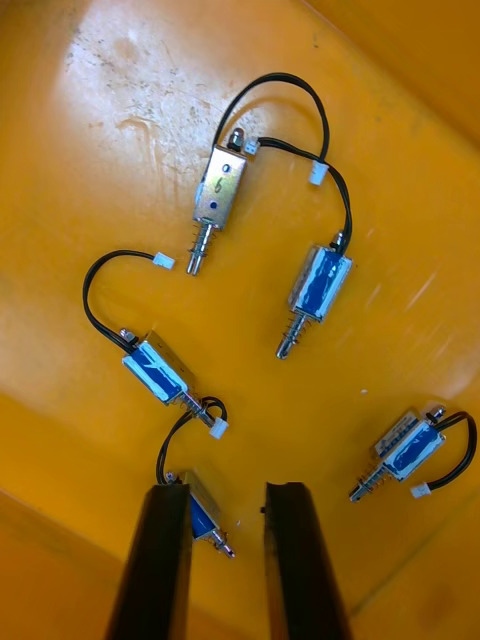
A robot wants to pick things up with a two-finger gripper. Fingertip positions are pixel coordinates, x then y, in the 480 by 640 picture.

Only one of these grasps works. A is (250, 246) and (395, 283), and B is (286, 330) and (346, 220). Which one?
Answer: A

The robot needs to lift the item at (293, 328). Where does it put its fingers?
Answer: [[275, 256], [369, 272]]

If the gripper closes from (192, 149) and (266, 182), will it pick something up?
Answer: Yes

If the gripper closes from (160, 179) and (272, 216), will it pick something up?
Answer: Yes

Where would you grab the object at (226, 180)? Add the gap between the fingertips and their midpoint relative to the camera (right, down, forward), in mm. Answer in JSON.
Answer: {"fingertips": [[171, 184], [254, 223]], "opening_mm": 39, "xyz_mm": [-7, -45, 168]}

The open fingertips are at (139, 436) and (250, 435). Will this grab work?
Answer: No

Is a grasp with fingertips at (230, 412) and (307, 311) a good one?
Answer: No

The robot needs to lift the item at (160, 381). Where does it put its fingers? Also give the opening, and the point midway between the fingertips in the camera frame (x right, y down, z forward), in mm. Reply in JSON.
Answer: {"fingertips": [[140, 399], [196, 345]], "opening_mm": 39, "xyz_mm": [-29, 29, 184]}

